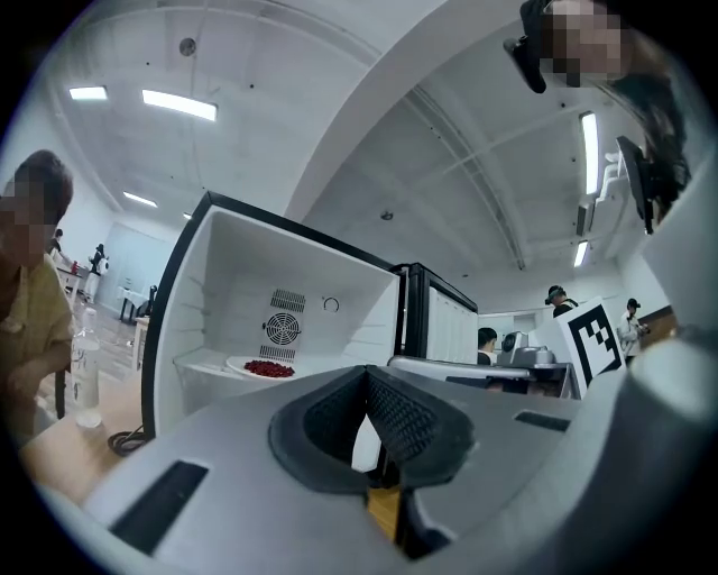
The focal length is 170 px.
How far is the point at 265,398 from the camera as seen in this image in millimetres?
63

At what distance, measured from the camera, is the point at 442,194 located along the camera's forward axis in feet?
7.907

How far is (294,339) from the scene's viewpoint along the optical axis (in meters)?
0.406

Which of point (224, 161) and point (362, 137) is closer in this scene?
point (362, 137)

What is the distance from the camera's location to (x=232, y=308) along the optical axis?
34.1cm

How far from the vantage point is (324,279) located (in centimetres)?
40.7

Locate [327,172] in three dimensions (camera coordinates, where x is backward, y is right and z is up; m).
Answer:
(-1.108, -0.251, 0.847)

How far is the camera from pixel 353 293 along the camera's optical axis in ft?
1.532

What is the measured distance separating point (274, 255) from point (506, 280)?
6109mm

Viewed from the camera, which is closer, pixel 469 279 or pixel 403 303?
pixel 403 303

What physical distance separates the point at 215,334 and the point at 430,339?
1.502 ft

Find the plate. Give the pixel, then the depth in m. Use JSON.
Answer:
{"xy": [260, 367], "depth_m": 0.242}

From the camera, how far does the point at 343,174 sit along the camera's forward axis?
7.497 ft

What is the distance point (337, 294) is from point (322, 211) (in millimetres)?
2989

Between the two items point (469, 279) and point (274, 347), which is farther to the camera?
point (469, 279)

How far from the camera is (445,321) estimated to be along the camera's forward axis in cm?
38.7

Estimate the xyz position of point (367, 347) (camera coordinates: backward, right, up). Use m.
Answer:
(-0.371, 0.015, -0.140)

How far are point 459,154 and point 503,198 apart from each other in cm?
116.3
